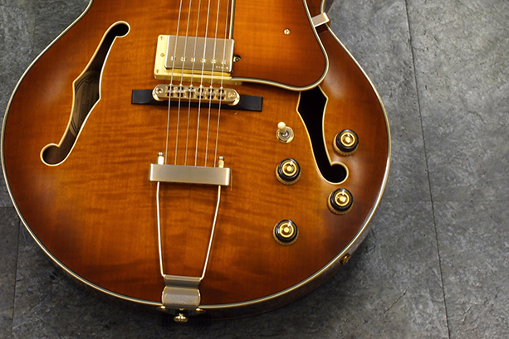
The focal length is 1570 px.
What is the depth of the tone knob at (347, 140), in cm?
159.0
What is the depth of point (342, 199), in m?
1.563
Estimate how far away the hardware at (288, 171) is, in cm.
157.6
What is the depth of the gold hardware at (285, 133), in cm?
158.3
